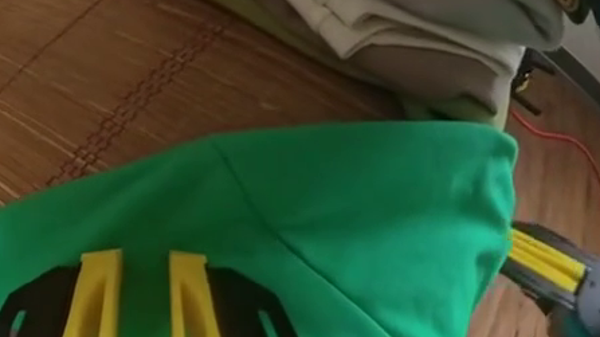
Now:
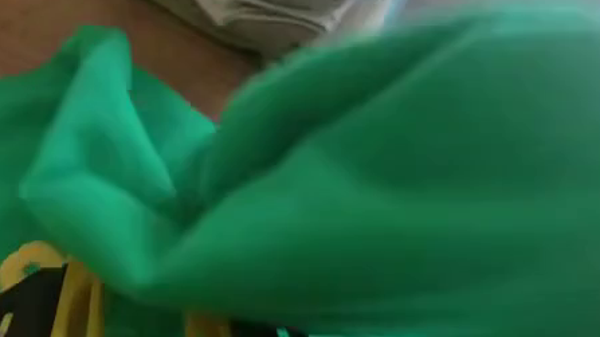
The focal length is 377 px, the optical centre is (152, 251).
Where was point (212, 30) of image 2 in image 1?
[330, 59]
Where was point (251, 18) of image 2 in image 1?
[396, 43]
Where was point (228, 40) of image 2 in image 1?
[357, 75]
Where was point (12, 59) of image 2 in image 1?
[26, 151]
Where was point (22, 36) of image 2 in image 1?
[35, 103]
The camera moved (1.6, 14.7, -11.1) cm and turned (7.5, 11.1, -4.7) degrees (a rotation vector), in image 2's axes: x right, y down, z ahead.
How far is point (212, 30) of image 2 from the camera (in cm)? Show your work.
Same point in image 1: (330, 59)
Lens distortion: too large to triangulate
Depth by eye ~ 36.2 cm
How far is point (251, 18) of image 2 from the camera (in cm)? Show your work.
Same point in image 1: (396, 43)
Lens distortion: too large to triangulate
Depth by eye ~ 33.1 cm
